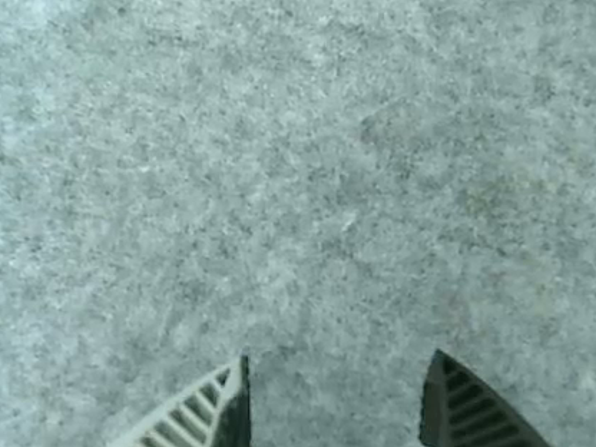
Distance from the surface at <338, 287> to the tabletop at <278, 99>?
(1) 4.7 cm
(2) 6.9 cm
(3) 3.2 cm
1
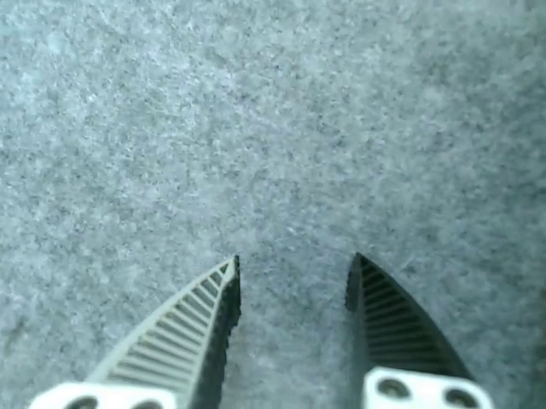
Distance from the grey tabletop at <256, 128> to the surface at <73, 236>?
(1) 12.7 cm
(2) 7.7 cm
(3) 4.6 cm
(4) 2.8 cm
2
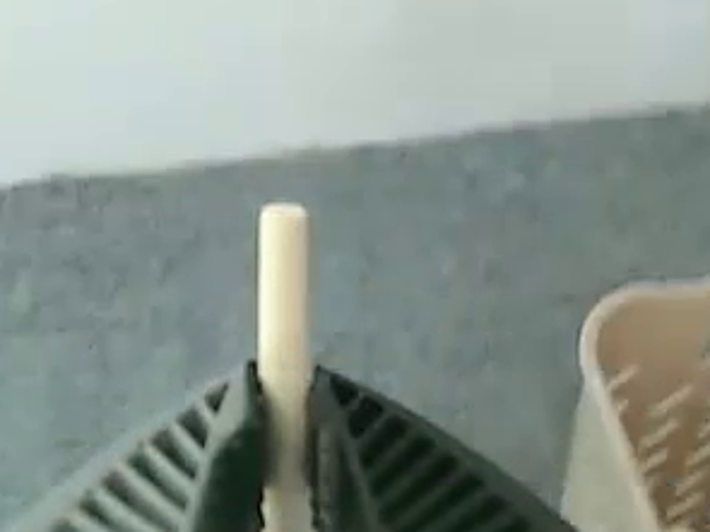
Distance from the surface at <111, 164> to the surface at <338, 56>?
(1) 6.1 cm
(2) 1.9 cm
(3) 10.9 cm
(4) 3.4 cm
3
